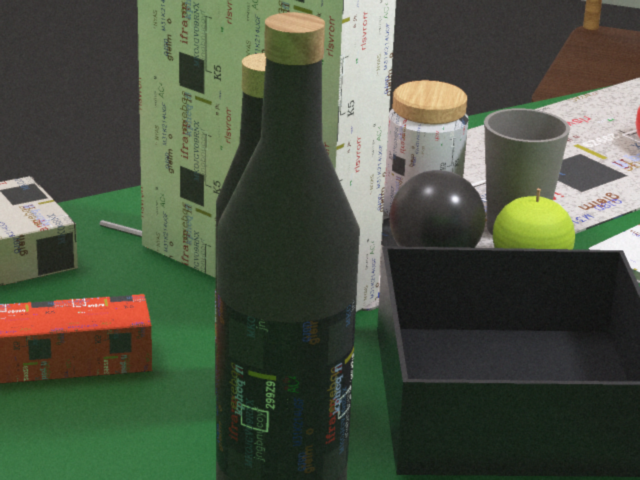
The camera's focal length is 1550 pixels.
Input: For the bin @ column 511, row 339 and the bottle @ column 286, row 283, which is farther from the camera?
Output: the bin
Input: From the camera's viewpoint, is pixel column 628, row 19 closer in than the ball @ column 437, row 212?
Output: nope
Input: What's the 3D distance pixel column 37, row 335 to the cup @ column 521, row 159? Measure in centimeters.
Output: roughly 40.0 centimetres
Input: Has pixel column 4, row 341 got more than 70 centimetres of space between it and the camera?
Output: yep
